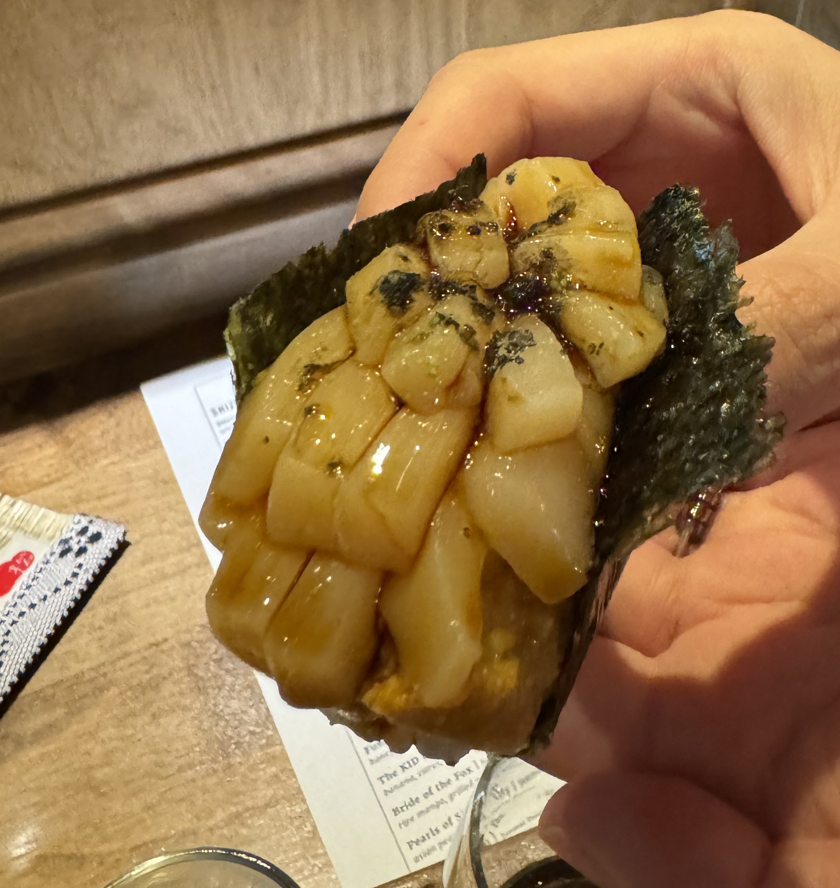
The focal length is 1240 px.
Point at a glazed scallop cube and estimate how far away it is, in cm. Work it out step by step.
Pixel: (440, 609)
Edges: (427, 705), (455, 488)
Size in pixels = √((455 − 427)² + (705 − 488)²) = 219 px
Real size ≈ 2.6 cm
Distance = focal length × real size / size in pixels = 1240 × 2.6 / 219 = 14.7 cm
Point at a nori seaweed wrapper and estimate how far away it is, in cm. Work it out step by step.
Pixel: (655, 407)
Edges: (287, 265), (771, 448)
Size in pixels = √((771 − 287)² + (448 − 265)²) = 517 px
Real size ≈ 6.7 cm
Distance = focal length × real size / size in pixels = 1240 × 6.7 / 517 = 16.1 cm
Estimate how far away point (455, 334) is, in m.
0.152
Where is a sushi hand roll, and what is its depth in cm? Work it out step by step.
Pixel: (466, 450)
Edges: (289, 699), (666, 193)
Size in pixels = √((666 − 289)² + (699 − 193)²) = 631 px
Real size ≈ 7.8 cm
Distance = focal length × real size / size in pixels = 1240 × 7.8 / 631 = 15.3 cm
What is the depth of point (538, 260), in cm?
16.0
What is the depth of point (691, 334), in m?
0.161
